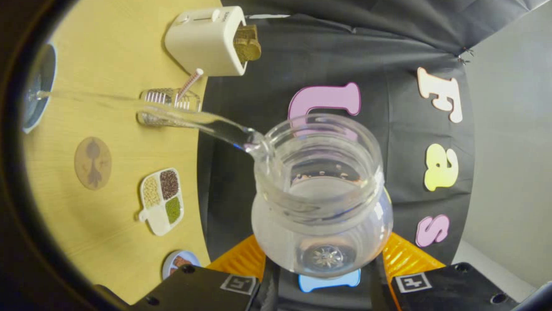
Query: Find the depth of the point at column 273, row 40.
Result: around 81.6 cm
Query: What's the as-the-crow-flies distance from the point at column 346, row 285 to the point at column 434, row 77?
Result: around 125.8 cm
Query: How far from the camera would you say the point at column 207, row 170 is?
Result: around 75.2 cm
